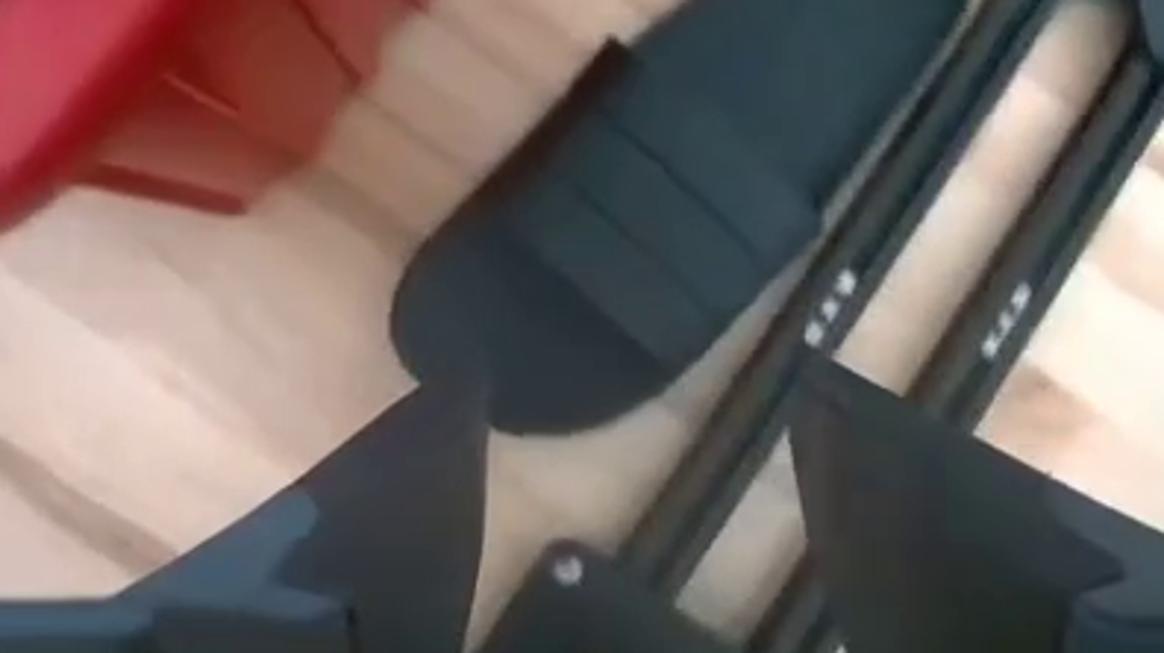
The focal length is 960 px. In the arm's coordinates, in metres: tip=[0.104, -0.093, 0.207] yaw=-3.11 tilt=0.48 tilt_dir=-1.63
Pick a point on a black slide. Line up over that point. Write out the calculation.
Black slide: pixel (695, 157)
Going straight down, the gripper lands at: (566, 359)
Offset right in the picture ~ 0.036 m
Offset up in the picture ~ 0.060 m
Picture right, in the arm's axes = (cos(yaw), sin(yaw)) = (cos(-3.11), sin(-3.11)) = (-1.000, -0.032)
Picture up, in the arm's axes = (-sin(yaw), cos(yaw)) = (0.032, -1.000)
Move = offset right * picture right + offset up * picture up = 0.036 * (-1.000, -0.032) + 0.060 * (0.032, -1.000) = (-0.034, -0.061) m
Goal = tip + move = (0.104, -0.093) + (-0.034, -0.061) = (0.070, -0.154) m
Length of the move = sqrt((-0.034)**2 + (-0.061)**2) = 0.070 m
Lined up before the move (within 0.02 m)? 0.070 >= 0.02, so no
